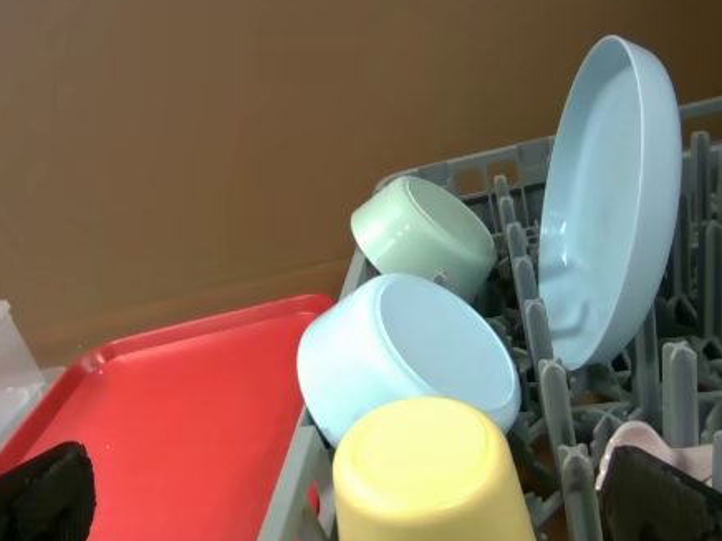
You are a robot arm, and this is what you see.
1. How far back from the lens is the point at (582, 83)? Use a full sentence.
From where the picture was taken, the point at (582, 83) is about 0.342 m away.
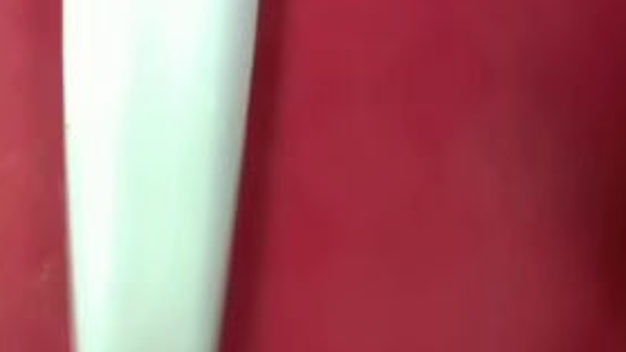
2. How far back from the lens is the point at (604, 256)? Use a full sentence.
From where the picture was taken, the point at (604, 256) is about 0.099 m away.
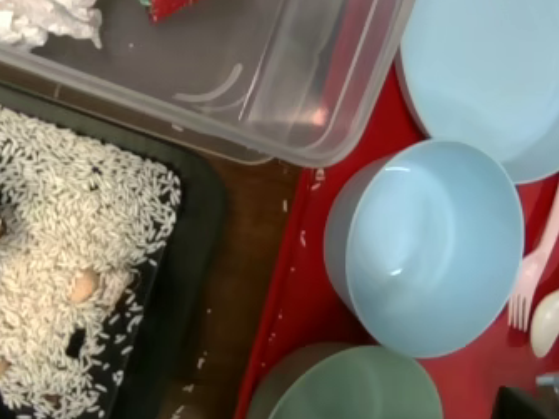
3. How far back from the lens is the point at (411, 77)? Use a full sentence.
From where the picture was taken, the point at (411, 77) is about 0.324 m away.
